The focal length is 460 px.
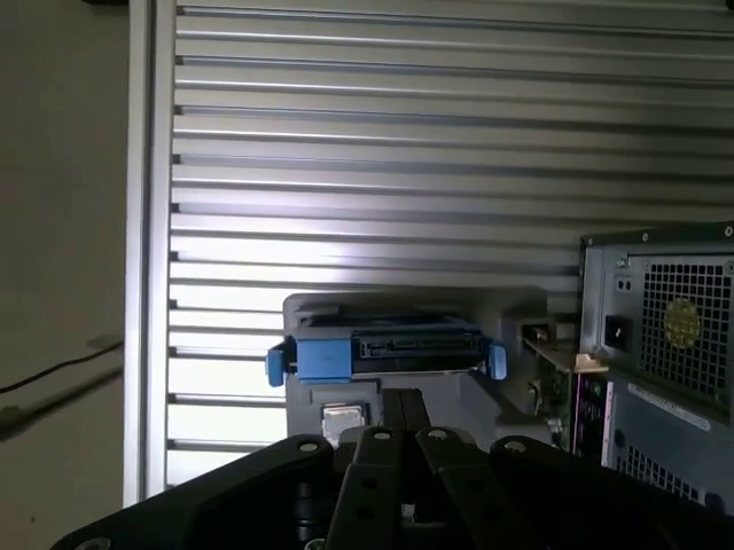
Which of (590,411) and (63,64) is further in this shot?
(63,64)

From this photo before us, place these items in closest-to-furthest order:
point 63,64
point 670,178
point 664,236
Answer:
point 664,236, point 670,178, point 63,64

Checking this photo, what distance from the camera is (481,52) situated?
367 millimetres

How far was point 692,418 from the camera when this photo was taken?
244 millimetres

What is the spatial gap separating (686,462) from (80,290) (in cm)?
129.3

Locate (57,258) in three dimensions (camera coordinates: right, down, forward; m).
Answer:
(-0.802, -0.057, 1.160)

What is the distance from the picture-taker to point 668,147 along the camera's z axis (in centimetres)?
37.3

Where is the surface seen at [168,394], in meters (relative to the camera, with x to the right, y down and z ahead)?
(-0.168, 0.096, 0.378)

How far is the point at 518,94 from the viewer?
369 millimetres

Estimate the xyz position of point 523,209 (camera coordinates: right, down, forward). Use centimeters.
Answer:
(12.8, -5.9, 37.3)

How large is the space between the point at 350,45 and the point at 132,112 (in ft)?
0.611

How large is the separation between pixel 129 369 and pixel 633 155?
455mm

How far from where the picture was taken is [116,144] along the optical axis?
1155 mm

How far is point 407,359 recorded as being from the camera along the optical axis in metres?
0.224

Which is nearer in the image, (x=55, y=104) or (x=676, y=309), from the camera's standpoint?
(x=676, y=309)

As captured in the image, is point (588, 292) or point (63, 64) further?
point (63, 64)

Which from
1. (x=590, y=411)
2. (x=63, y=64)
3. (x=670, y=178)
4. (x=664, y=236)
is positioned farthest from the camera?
(x=63, y=64)

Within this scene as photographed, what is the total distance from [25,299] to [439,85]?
4.104 feet

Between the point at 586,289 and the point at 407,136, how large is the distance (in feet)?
0.631

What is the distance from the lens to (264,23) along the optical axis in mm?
366

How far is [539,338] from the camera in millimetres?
324

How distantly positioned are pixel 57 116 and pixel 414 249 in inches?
47.81

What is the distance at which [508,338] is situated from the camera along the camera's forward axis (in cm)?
35.7
